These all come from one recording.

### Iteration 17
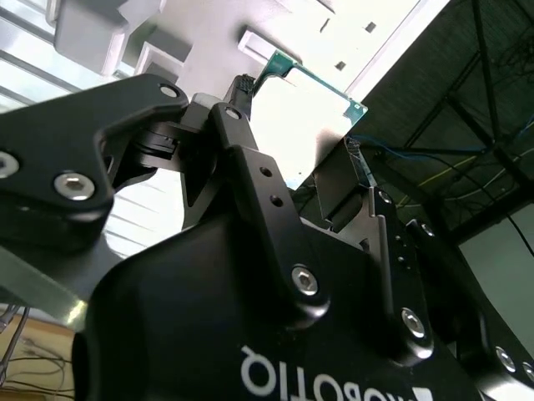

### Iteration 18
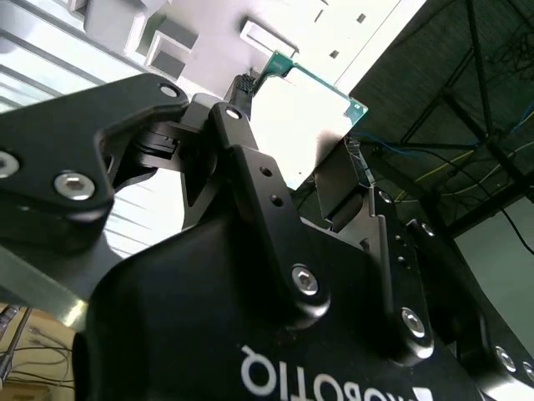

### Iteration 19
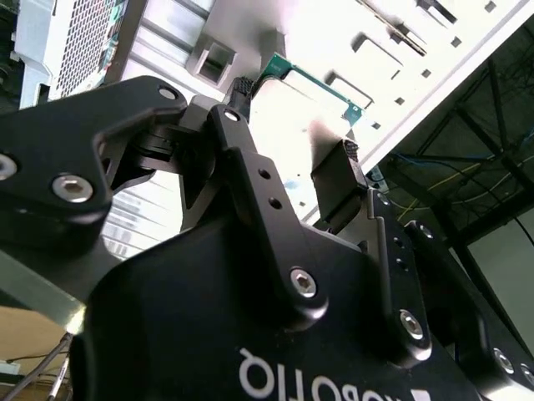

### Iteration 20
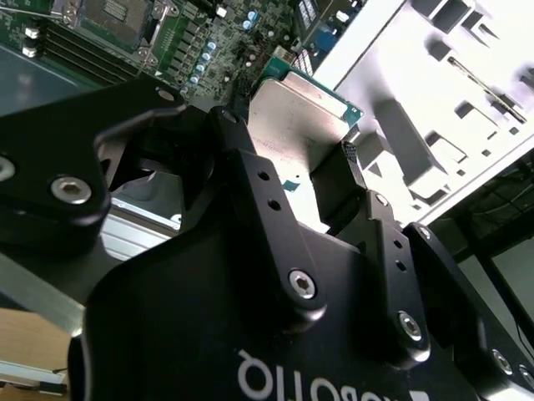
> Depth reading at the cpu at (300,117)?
14.8 cm from the camera.
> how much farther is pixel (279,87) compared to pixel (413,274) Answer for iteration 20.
Close to 4.6 cm.
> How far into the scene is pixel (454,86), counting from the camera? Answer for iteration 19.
It's about 38.2 cm away.
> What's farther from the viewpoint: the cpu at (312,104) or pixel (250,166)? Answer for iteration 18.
I think the cpu at (312,104).
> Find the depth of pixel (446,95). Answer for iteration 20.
Somewhere near 38.7 cm.
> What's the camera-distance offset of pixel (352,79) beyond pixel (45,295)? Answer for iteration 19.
31.0 cm.
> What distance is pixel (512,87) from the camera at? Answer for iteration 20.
It's 38.0 cm away.
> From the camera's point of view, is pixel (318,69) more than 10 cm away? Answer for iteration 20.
Yes.
